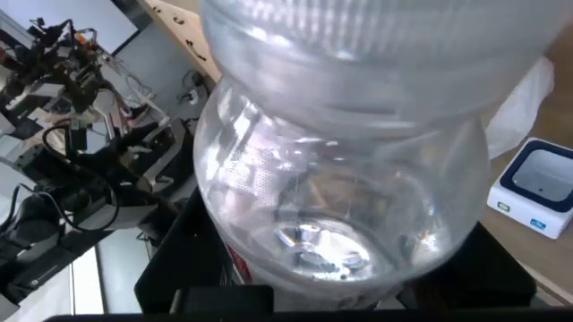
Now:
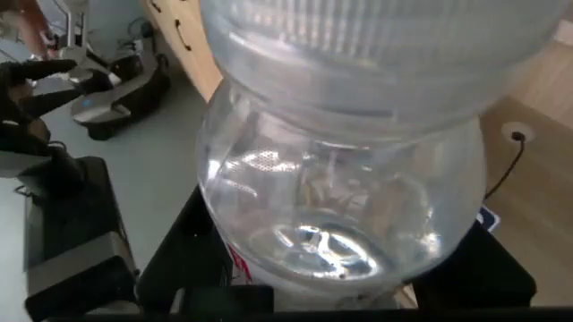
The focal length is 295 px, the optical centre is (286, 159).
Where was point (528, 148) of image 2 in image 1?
out of view
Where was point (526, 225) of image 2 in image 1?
out of view
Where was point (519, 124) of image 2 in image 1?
out of view
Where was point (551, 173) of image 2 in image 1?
out of view
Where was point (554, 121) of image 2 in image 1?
out of view
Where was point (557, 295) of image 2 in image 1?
out of view
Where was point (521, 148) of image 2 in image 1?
out of view
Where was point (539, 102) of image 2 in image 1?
out of view
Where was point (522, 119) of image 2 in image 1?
out of view
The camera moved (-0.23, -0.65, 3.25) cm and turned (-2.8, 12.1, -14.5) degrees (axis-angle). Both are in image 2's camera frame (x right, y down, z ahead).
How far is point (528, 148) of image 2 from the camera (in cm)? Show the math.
Match in image 1: out of view, so can't triangulate
Depth ≈ 57.1 cm
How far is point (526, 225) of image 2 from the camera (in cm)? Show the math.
Match in image 1: out of view, so can't triangulate
Depth ≈ 48.5 cm
